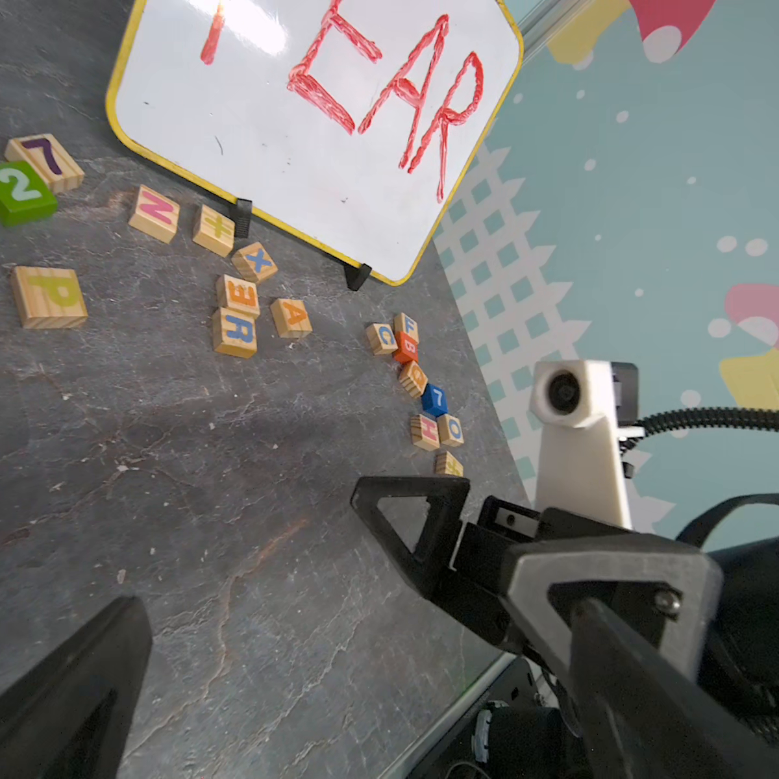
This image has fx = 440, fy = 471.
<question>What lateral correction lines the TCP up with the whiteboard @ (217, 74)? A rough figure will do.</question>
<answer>left: 4 inches</answer>
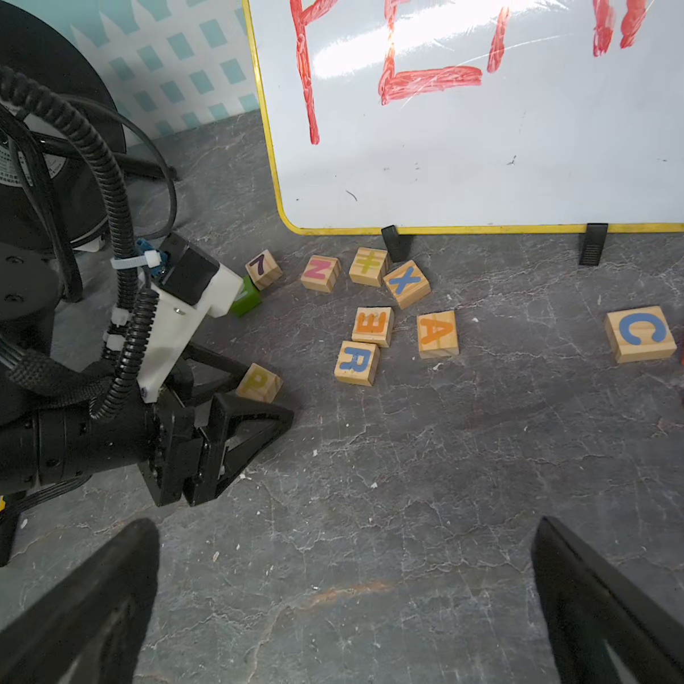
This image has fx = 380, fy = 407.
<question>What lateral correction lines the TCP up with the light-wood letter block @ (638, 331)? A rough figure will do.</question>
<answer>right: 7 inches</answer>
